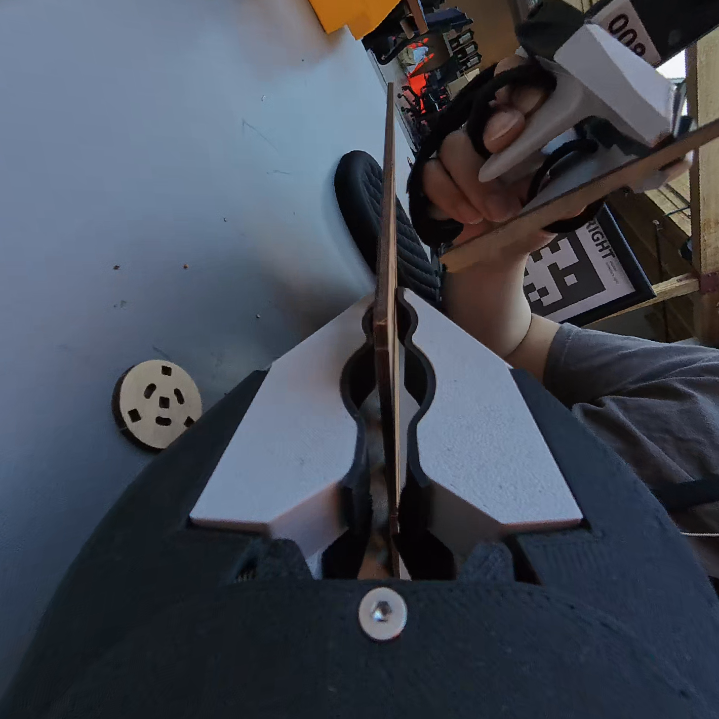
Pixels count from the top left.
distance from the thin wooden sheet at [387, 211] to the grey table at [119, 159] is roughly 9.1 centimetres
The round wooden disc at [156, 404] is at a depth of 12.2 centimetres.
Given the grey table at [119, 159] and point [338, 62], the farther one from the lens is point [338, 62].
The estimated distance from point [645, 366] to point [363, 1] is 45.6 centimetres.
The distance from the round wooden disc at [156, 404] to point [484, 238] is 11.4 centimetres.
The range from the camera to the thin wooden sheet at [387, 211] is 12.0 centimetres.
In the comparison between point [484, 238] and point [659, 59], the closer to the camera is point [484, 238].
